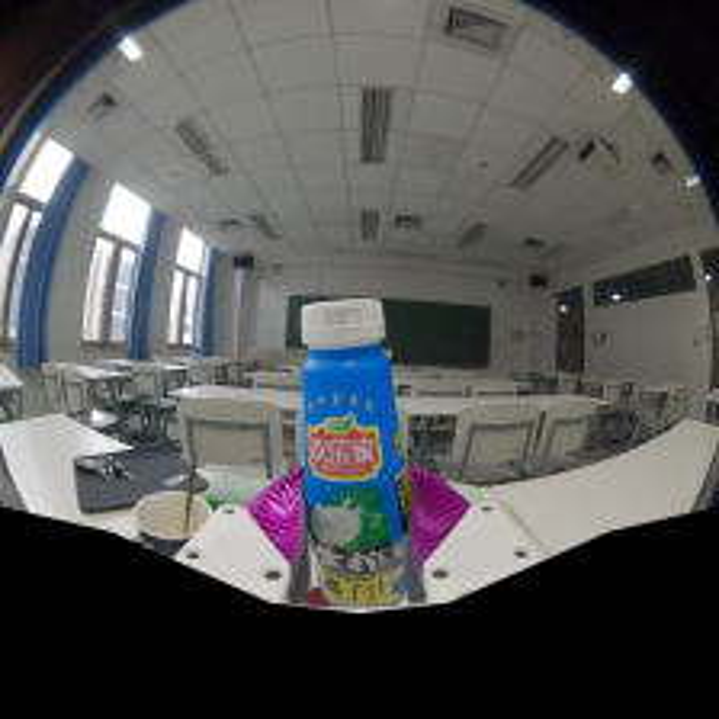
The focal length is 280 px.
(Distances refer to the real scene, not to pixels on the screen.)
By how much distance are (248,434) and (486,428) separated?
3.657ft

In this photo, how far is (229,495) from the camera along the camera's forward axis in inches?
16.22

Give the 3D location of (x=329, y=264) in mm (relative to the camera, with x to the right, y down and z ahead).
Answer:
(-756, -2300, 6609)

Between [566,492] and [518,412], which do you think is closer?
[566,492]

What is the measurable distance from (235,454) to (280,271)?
6.237 meters

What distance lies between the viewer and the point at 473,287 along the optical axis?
6437 millimetres

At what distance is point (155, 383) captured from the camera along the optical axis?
8.374ft

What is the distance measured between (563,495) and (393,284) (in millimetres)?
6491

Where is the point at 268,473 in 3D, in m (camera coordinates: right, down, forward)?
(-0.410, 0.513, 1.136)

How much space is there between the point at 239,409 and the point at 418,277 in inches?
241.06

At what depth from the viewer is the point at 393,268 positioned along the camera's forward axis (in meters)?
6.552

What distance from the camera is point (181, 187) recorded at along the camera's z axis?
2.917 m

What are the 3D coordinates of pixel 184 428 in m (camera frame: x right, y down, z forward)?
(-0.821, 0.327, 1.099)

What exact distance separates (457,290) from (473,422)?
586.2 cm

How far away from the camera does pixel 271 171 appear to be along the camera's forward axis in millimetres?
2948

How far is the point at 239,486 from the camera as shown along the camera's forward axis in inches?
17.84

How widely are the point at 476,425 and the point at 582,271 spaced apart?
598.3 cm

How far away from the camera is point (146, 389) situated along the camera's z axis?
251.3 centimetres

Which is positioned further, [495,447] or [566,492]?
[495,447]

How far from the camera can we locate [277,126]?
2.060 m
